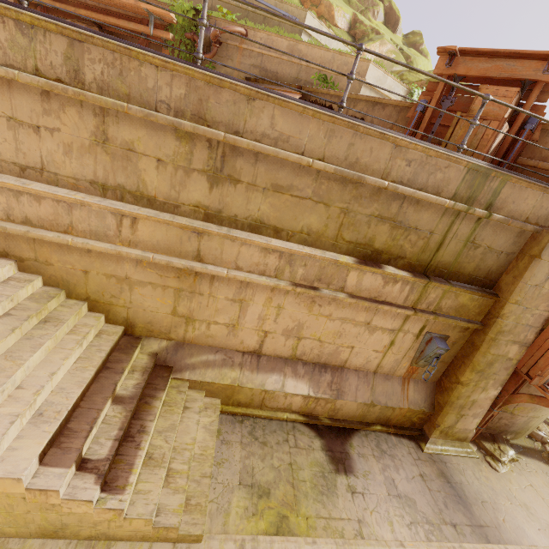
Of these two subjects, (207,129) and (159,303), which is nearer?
(207,129)

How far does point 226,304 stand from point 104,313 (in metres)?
2.30

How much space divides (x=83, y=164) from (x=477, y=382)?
8587 millimetres

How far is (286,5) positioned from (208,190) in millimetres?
10639

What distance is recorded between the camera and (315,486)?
508cm

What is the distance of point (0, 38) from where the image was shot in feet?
11.4

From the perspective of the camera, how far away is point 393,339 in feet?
19.5

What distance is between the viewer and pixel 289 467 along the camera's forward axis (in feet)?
17.2

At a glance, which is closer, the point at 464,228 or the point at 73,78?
the point at 73,78

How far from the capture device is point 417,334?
593 cm

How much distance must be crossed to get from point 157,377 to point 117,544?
2.26m

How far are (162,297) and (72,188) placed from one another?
2.23 meters

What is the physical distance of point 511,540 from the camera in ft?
16.9

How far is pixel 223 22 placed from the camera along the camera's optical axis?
9.21 m

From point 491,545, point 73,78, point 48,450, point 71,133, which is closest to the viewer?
point 48,450

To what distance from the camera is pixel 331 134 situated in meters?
4.23

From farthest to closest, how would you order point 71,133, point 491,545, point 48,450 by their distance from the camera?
point 491,545 → point 71,133 → point 48,450

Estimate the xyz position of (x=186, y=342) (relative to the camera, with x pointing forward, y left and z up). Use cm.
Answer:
(561, 180, -139)

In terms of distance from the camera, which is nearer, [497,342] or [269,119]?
[269,119]

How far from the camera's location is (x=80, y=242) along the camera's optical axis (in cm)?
439

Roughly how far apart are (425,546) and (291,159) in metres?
6.82

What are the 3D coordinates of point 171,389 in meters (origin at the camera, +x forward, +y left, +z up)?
(5.27, 1.97, -2.21)

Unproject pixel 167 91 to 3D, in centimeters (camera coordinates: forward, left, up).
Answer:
(385, 150, 257)
